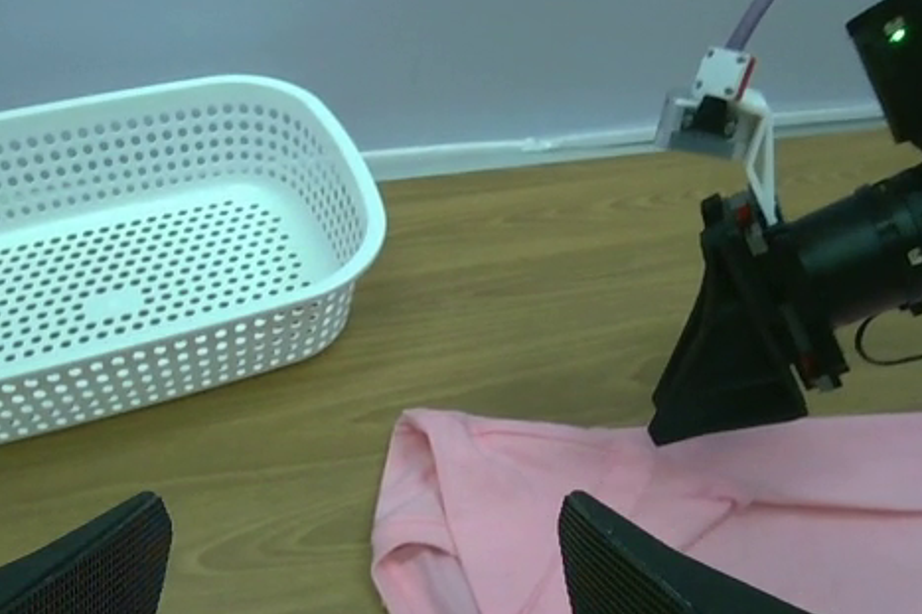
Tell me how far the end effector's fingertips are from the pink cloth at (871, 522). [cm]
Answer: approximately 42.6 cm
